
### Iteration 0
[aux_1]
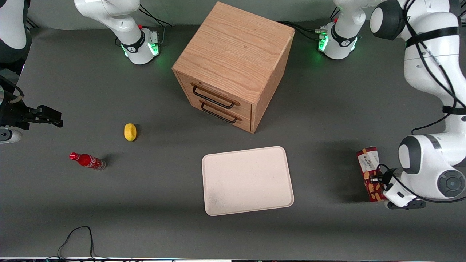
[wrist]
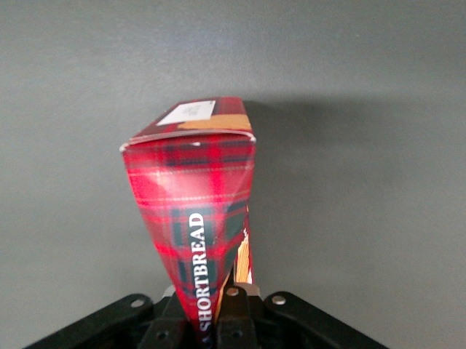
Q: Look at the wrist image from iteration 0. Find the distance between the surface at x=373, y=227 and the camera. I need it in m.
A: about 0.237m
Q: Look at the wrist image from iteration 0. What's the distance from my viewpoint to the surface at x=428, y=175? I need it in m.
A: about 0.221m

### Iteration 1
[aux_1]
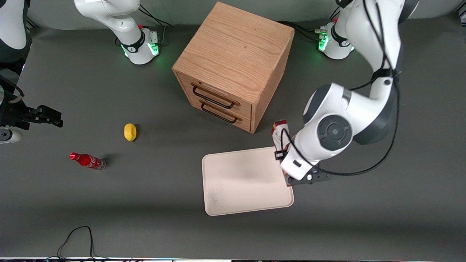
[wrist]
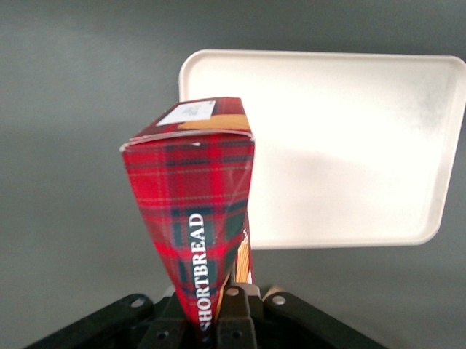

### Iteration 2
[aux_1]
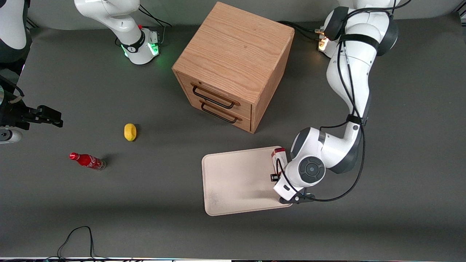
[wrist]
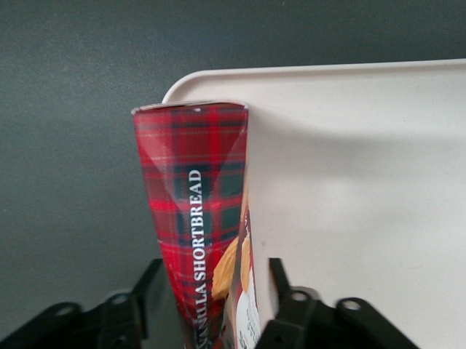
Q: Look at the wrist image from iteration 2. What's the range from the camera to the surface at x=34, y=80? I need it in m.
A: about 0.190m
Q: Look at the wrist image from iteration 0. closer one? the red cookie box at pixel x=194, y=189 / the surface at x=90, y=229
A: the red cookie box at pixel x=194, y=189
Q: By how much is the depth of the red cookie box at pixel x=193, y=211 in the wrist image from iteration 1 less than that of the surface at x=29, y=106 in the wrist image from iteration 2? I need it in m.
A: 0.115m
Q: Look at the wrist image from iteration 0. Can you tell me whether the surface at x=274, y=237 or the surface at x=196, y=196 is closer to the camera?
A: the surface at x=196, y=196
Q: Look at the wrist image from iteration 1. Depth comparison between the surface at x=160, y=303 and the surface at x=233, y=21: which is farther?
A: the surface at x=233, y=21
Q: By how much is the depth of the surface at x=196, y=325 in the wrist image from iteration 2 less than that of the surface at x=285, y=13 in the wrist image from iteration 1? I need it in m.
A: 0.234m
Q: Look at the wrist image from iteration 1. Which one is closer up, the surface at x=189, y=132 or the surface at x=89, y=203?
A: the surface at x=189, y=132
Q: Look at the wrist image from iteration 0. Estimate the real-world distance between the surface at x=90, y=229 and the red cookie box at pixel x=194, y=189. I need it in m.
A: about 0.206m
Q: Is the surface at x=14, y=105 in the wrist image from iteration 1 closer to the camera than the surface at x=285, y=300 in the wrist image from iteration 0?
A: no
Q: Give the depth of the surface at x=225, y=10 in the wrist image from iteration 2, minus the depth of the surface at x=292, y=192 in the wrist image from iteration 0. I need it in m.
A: -0.044m
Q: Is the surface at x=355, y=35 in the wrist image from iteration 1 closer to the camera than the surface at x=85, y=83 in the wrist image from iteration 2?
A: no
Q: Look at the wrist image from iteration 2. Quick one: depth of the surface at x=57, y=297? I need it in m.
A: about 0.230m
